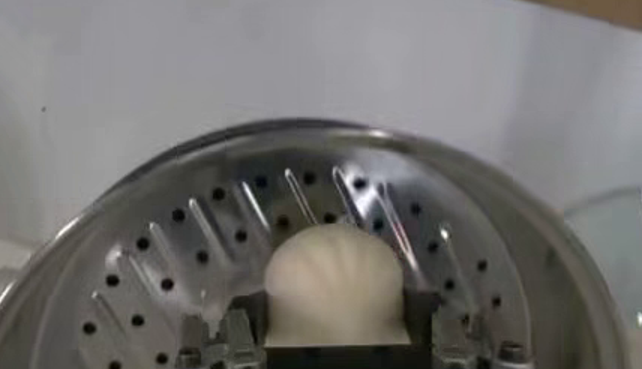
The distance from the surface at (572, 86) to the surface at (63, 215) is 441 millimetres.
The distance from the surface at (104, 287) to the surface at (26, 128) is 189 millimetres.
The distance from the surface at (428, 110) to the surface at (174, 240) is 254 millimetres.
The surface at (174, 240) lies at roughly 254 millimetres from the camera.
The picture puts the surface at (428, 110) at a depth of 423 millimetres.
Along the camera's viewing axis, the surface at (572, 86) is 439 millimetres out.
